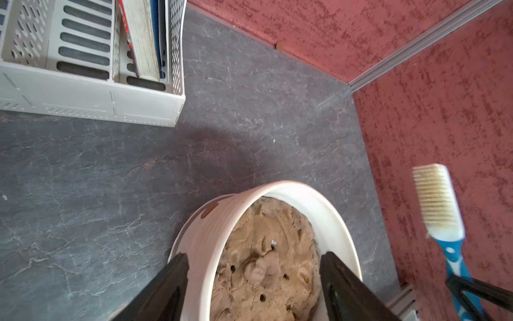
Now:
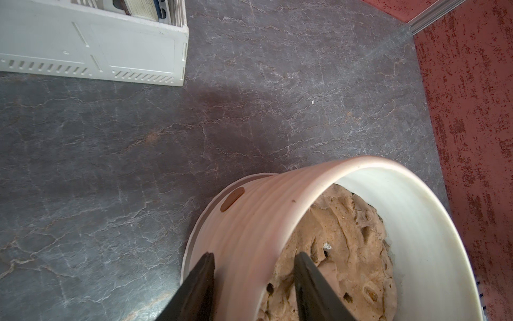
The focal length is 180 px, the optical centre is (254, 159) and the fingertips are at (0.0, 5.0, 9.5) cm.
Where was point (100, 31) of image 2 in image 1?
[125, 96]
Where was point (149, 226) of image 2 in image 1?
[141, 234]
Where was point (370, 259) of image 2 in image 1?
[302, 251]
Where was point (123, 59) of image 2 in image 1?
[135, 110]
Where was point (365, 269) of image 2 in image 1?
[299, 258]
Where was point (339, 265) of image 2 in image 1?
[281, 254]
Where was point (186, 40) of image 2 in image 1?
[182, 102]
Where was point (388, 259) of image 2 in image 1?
[315, 251]
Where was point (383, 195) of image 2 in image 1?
[308, 207]
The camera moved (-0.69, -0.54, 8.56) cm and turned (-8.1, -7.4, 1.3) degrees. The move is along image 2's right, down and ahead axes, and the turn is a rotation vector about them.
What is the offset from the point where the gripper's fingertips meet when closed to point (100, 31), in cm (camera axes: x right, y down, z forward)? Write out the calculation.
Same point in image 1: (125, 96)
Lens distortion: small
With the camera's turn undone = (125, 96) rotated by (8.1, 7.4, -1.3) degrees = (150, 75)
Parallax in x = 150 - 100 = 50 px
Pixels from centre = 150 - 254 = -104 px
Depth = (focal length × move right - pixels from centre × move ahead) / parallax = (180 × (-0.69) - (-104) × 8.56) / 50 = (-124.2 - (-890.24)) / 50 = 766.04 / 50 = 15.3 cm
Right of the camera ≈ -13.1 cm
Down from the camera ≈ -10.2 cm
From the fingertips = (right, down, depth) - fingertips = (-13.1, -10.2, 15.3) - (0.0, 5.0, 9.5) = (-13.1, -15.2, 5.8) cm
Is that point where the fingertips would close? no
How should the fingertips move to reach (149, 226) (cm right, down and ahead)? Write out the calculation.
Same point in image 1: (141, 234)
Lens distortion: small
With the camera's turn undone = (141, 234) rotated by (8.1, 7.4, -1.3) degrees = (177, 204)
Parallax in x = 177 - 149 = 28 px
Pixels from centre = 177 - 254 = -77 px
Depth = (focal length × move right - pixels from centre × move ahead) / parallax = (180 × (-0.69) - (-77) × 8.56) / 28 = (-124.2 - (-659.12)) / 28 = 534.92 / 28 = 19.1 cm
Right of the camera ≈ -11.2 cm
Down from the camera ≈ 6.6 cm
From the fingertips = (right, down, depth) - fingertips = (-11.2, 6.6, 19.1) - (0.0, 5.0, 9.5) = (-11.2, 1.6, 9.6) cm
Is that point where the fingertips would close? no
